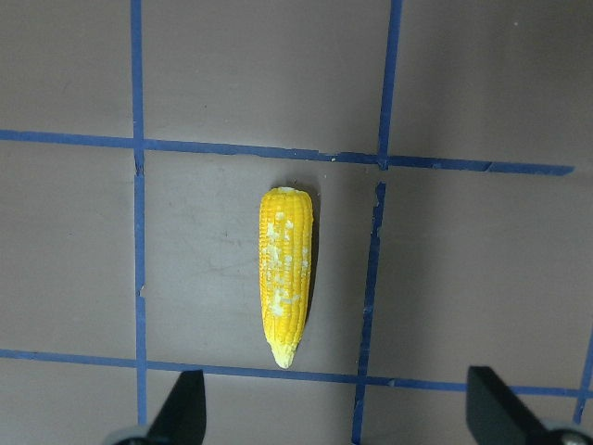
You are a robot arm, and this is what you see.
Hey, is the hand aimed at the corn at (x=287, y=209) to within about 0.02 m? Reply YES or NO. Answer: NO
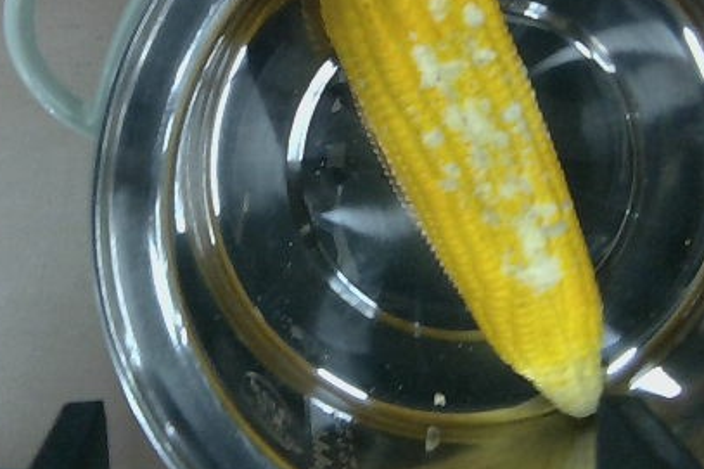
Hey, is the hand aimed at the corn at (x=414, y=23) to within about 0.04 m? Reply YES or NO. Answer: NO
